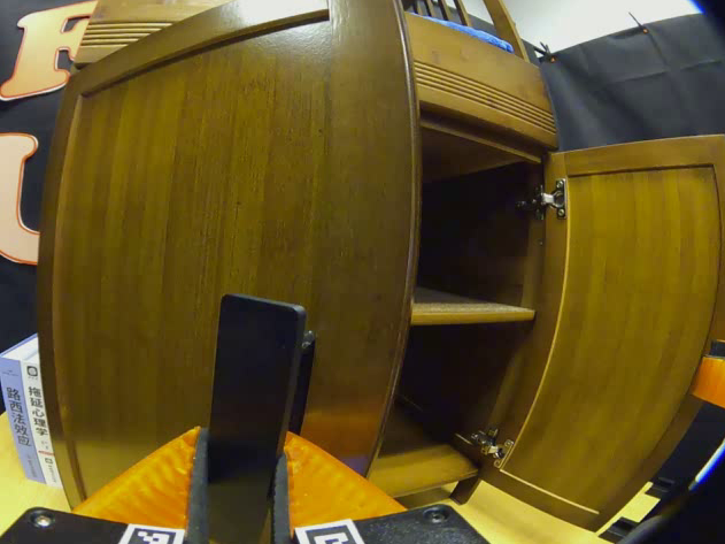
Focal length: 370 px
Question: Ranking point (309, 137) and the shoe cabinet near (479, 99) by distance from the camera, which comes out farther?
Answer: shoe cabinet near (479, 99)

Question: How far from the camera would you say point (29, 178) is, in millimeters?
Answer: 483

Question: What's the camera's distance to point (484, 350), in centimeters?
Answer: 53.3

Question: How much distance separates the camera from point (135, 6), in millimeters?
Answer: 214

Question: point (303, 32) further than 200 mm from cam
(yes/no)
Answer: no

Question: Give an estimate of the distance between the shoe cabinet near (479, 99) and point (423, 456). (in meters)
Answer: 0.555

